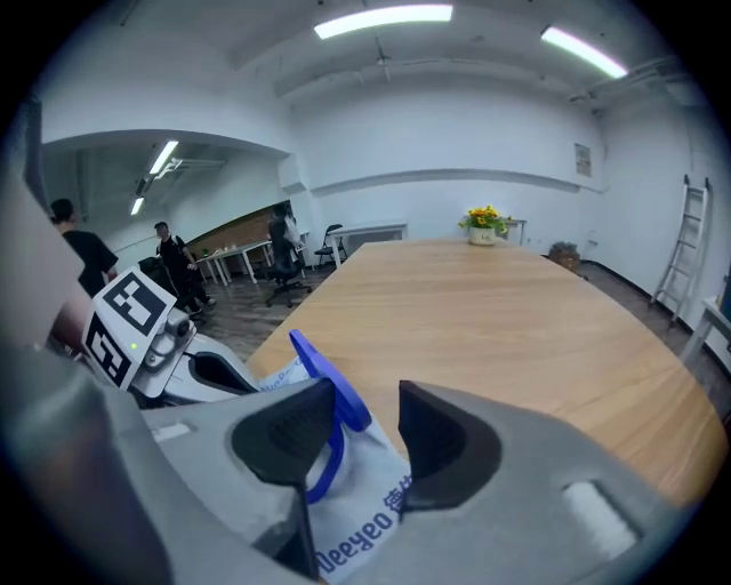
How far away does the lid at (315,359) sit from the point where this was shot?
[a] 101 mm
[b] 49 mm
[a] 101 mm
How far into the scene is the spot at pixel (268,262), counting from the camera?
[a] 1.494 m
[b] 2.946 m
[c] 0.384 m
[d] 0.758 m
[b] 2.946 m
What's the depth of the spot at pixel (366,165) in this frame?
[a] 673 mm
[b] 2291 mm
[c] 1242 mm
[b] 2291 mm
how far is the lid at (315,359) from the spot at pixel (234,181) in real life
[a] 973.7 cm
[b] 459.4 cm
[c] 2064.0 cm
[b] 459.4 cm
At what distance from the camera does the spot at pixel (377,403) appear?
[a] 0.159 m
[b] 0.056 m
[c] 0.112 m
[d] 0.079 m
[a] 0.159 m
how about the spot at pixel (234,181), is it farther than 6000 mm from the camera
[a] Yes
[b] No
[b] No
